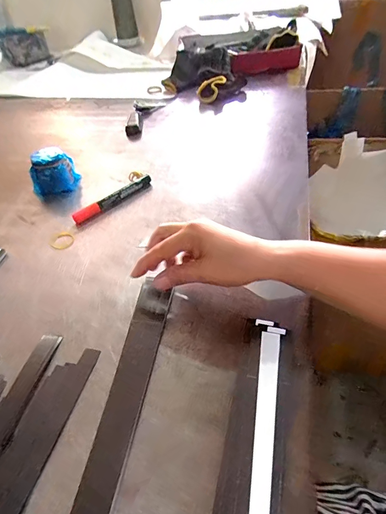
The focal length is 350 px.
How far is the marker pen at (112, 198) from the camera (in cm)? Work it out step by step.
Edges: (73, 221), (151, 179)
True size across the view ~ 13.2 cm
Size in pixels = sqrt((151 - 73)**2 + (221 - 179)**2) = 89 px
Distance = focal length * true size / size in pixels = 350 * 13.2 / 89 = 51.9 cm
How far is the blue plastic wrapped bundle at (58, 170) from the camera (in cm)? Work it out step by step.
Edges: (54, 146), (54, 197)
True size across the view ~ 8.1 cm
Size in pixels = 197 - 146 = 51 px
Distance = focal length * true size / size in pixels = 350 * 8.1 / 51 = 55.6 cm
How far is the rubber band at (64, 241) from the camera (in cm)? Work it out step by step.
Edges: (51, 241), (74, 241)
True size across the view ~ 3.1 cm
Size in pixels = 74 - 51 = 23 px
Distance = focal length * true size / size in pixels = 350 * 3.1 / 23 = 47.2 cm
